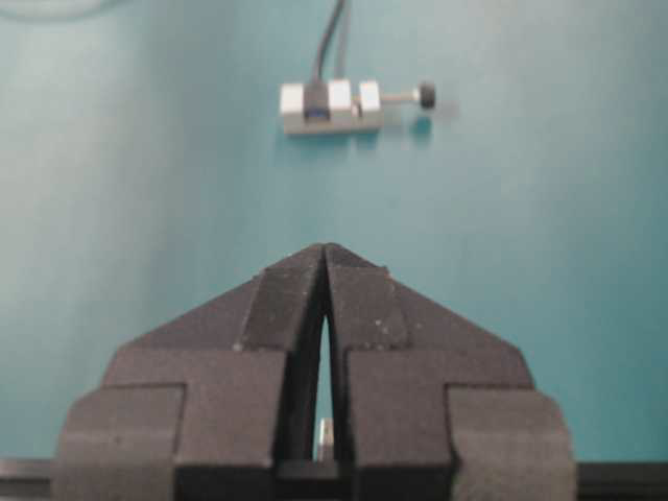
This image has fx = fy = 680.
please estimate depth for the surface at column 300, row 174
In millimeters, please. Around 449 millimeters.
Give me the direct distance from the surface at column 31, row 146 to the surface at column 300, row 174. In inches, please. Roughly 8.3 inches in a straight line.
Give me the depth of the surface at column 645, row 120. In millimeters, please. Depth: 428 millimeters.
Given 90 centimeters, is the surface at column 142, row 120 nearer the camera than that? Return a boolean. True
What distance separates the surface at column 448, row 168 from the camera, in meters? About 0.431 meters.
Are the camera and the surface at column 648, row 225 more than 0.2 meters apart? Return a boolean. True
